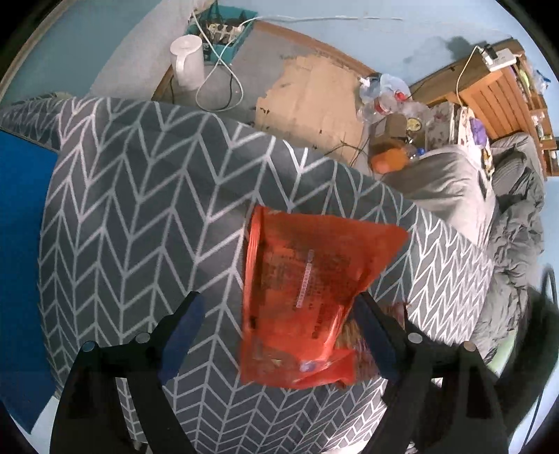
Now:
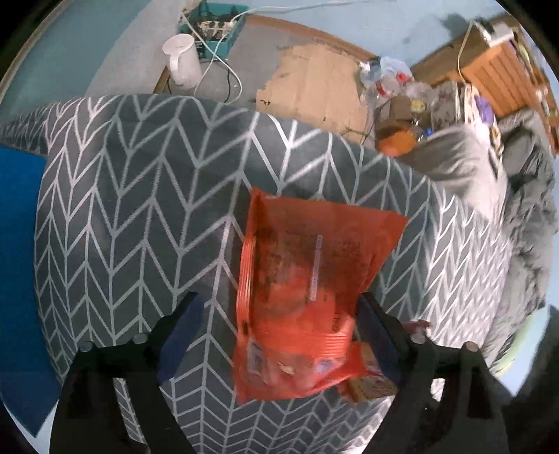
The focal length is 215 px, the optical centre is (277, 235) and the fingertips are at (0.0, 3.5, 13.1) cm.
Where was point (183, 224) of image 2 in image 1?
[200, 235]
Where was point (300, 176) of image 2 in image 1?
[307, 199]
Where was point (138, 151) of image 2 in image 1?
[160, 161]
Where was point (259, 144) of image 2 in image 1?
[274, 167]
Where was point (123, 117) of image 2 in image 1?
[145, 125]
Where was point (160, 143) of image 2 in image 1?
[182, 156]
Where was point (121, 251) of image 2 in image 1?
[137, 255]
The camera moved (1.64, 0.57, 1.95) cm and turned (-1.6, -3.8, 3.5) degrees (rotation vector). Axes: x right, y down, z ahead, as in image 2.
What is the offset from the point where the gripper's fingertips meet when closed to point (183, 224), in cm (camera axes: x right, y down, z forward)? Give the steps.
In image 1: (200, 235)
Lens distortion: too large to triangulate
Depth by eye ~ 13.0 cm
Right of the camera ~ -6.2 cm
Down from the camera ~ -0.7 cm
From the fingertips = (right, down, depth) - fingertips = (-6.2, -0.7, 13.0) - (0.0, 3.5, 13.1) = (-6.2, -4.2, -0.1) cm
If I closed now, would that point be between the fingertips? no
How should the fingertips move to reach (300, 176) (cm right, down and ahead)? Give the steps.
In image 1: (307, 199)
Lens distortion: small
Without the rotation = (307, 199) rotated by (1.6, 3.8, -3.5) degrees = (319, 190)
Shift in x = 319 - 300 = 19 px
Pixels from centre = 319 - 277 = 42 px
Depth = (focal length * move right - pixels from centre * move ahead) / shift = (215 * 1.64 - 42 * 1.95) / 19 = (352.6 - 81.9) / 19 = 270.7 / 19 = 14.2 cm
Right of the camera = (x - centre x) * depth / focal length = (300 - 277) * 14.2 / 215 = 1.5 cm
Down from the camera = (y - centre y) * depth / focal length = (176 - 235) * 14.2 / 215 = -3.9 cm
From the fingertips = (right, down, depth) - fingertips = (1.5, -3.9, 14.2) - (0.0, 3.5, 13.1) = (1.5, -7.4, 1.1) cm
If I closed now, would that point be between the fingertips? no
